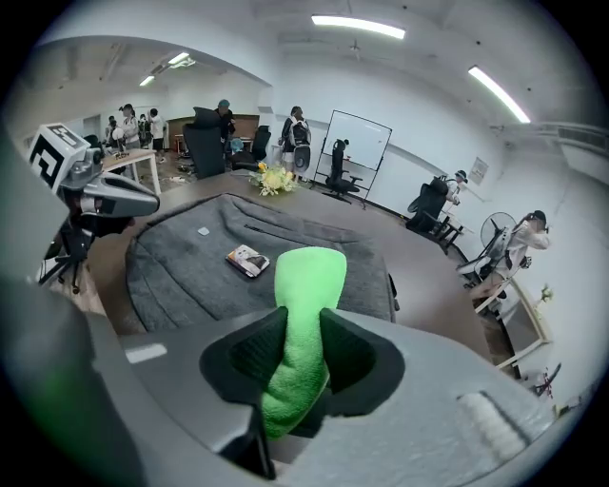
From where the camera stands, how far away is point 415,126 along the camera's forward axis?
6.696 ft

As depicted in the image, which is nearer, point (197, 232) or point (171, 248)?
point (171, 248)

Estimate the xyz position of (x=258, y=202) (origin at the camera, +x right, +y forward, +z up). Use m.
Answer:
(-0.120, 0.352, 0.091)

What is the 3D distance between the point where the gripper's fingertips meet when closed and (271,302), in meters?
0.090

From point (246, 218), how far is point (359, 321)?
0.994 feet

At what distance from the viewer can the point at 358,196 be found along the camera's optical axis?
3.163 metres

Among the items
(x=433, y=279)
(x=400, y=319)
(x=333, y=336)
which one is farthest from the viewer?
(x=433, y=279)

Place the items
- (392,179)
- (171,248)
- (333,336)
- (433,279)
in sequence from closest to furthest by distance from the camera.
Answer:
(333,336) < (171,248) < (433,279) < (392,179)

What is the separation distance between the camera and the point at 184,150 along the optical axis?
11.292 ft

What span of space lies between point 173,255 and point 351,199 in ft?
10.813

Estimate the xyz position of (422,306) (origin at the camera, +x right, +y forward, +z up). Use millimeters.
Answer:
(272, 264, -161)

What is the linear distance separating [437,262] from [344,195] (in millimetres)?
2923

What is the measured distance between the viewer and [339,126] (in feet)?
7.784

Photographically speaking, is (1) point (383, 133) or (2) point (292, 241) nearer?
(2) point (292, 241)

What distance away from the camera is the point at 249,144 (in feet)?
10.720

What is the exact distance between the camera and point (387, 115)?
2.126m

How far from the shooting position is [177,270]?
17.8 cm

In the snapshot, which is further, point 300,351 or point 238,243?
point 238,243

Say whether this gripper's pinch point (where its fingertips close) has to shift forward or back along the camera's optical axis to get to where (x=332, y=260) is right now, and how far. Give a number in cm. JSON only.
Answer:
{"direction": "forward", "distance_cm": 1.9}

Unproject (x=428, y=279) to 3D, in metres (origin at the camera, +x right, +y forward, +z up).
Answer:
(0.376, 0.352, -0.127)

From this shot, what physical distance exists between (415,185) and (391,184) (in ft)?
1.851

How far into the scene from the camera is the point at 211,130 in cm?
97.5

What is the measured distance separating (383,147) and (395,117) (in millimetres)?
748

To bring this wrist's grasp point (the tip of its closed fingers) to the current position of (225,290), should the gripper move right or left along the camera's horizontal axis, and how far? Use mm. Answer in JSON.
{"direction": "left", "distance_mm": 106}

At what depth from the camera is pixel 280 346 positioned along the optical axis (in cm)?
8.4

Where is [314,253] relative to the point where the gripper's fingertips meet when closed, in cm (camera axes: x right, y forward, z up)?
(1.5, 2.1, 3.9)

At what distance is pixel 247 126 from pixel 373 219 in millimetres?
4204
